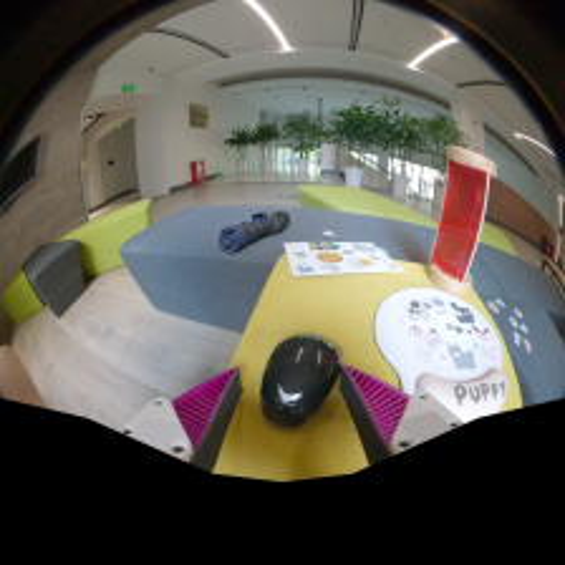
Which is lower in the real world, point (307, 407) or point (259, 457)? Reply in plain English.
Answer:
The one that's lower is point (259, 457).
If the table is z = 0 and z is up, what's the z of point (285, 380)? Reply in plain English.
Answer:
Point (285, 380) is 50mm above the table.
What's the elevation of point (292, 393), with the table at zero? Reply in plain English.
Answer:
Relative to the table, the height of point (292, 393) is 46mm.
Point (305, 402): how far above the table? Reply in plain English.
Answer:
Point (305, 402) is 40mm above the table.
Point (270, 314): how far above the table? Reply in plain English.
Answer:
Point (270, 314) is 0mm above the table.
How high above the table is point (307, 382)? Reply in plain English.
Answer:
Relative to the table, the height of point (307, 382) is 51mm.
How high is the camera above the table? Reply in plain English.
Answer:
The camera is 193mm above the table.
